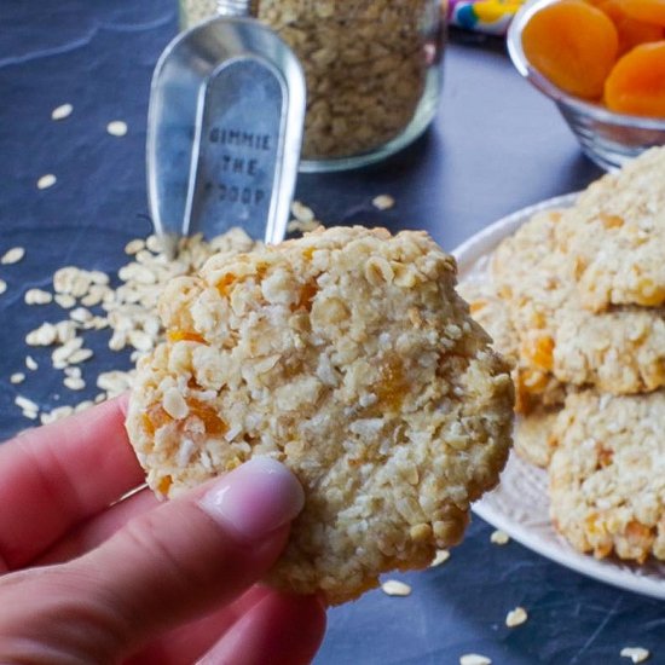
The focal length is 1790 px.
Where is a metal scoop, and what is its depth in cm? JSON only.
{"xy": [225, 133], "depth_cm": 53.9}
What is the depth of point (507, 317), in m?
0.464
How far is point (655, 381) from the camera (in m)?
0.424
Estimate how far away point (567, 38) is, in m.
0.532
